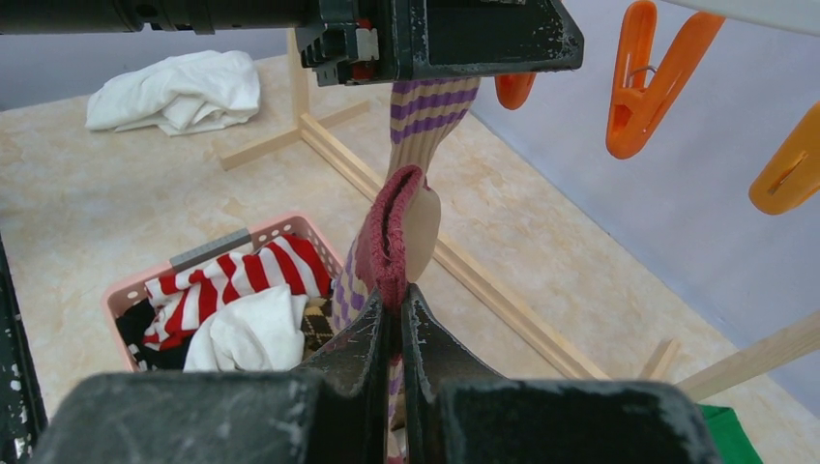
range the basket at 127,292 to the orange peg at 639,103:
43.4 cm
the white cloth at 191,94 length estimate:
25.0 cm
the white cloth at 191,94 grasp width:
11.5 cm
the white cloth at 191,94 camera distance:
60.8 cm
